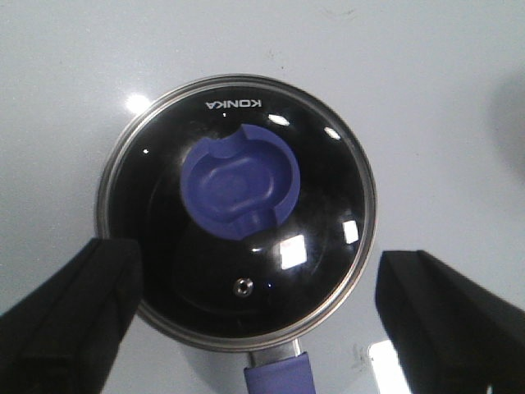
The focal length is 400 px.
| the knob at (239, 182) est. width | 58 millimeters |
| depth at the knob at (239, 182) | 199 millimeters |
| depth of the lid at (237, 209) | 196 millimeters |
